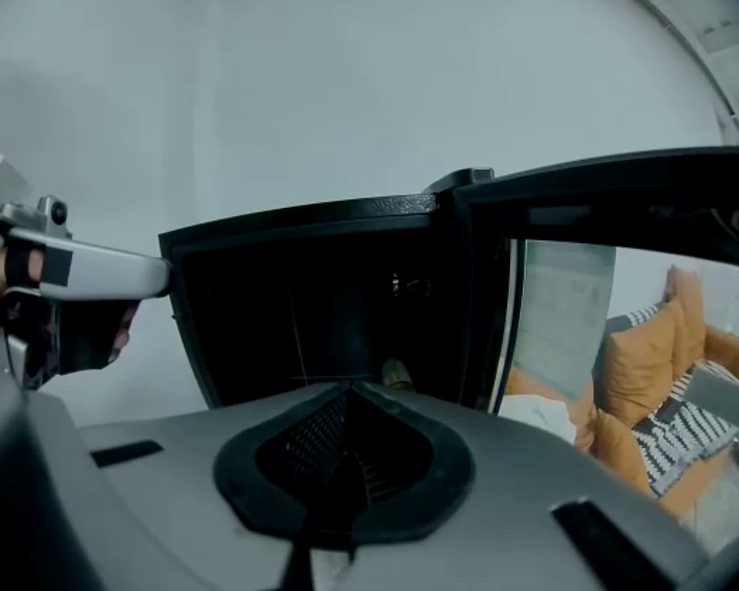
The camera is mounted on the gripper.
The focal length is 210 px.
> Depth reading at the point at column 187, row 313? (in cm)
~22 cm
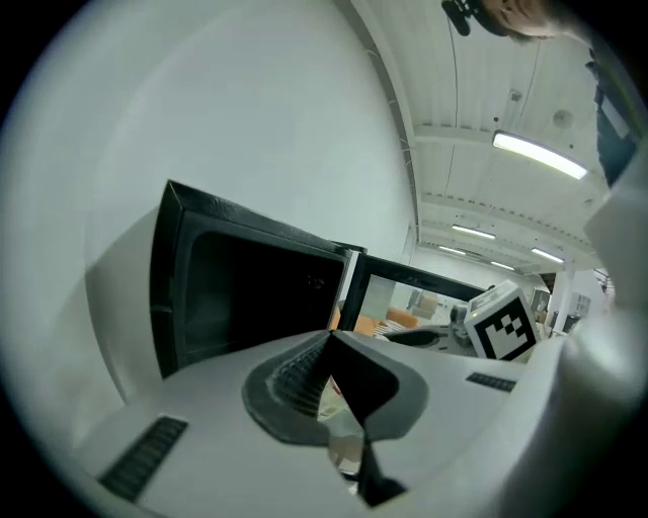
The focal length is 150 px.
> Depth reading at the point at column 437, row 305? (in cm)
~33 cm
